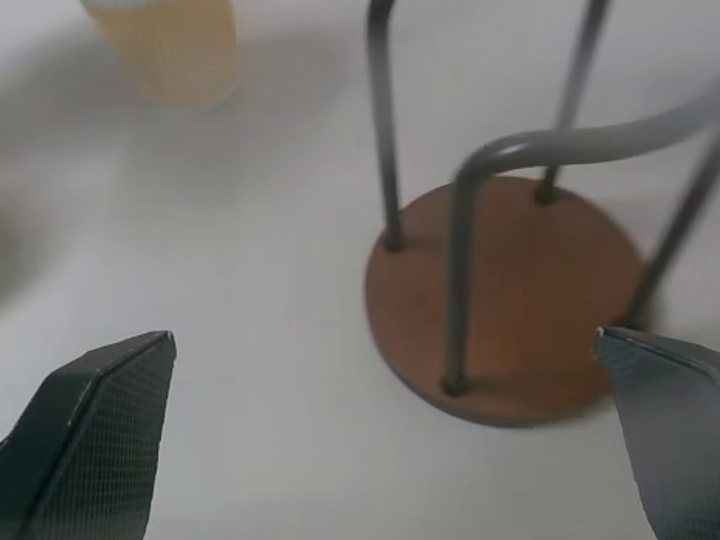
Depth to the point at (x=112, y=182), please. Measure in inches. It's roughly 11.3 in from the lens.
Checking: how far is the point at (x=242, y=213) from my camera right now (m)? Somewhere near 0.271 m.
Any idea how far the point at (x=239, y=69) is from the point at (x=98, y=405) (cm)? Around 28.4 cm.
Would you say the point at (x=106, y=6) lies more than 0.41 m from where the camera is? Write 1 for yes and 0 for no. 0
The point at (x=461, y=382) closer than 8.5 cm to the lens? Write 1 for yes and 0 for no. 0
